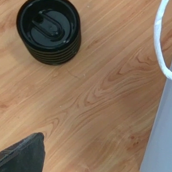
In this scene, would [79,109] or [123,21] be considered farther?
[123,21]

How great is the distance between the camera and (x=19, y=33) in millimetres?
417

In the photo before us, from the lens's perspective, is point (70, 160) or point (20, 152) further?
point (70, 160)

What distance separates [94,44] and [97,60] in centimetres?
3.0

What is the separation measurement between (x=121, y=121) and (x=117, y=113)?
0.051 ft

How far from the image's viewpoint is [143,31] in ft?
1.607

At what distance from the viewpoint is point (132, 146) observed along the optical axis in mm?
447

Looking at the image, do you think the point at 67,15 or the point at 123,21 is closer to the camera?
the point at 67,15

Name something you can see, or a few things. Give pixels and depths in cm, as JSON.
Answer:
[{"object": "black-lidded takeout coffee", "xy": [49, 29], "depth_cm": 43.7}]

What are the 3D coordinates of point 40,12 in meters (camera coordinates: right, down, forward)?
(-0.066, -0.108, 0.441)

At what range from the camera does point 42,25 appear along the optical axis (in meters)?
0.438

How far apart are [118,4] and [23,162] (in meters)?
0.432

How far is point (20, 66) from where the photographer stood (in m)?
0.492

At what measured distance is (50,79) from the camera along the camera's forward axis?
0.483 metres

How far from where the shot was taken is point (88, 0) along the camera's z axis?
1.677ft

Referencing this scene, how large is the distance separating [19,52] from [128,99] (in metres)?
0.200

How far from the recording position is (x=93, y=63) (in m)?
0.484

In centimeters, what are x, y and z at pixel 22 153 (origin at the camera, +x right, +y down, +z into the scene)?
(-2.6, 2.8, 11.9)
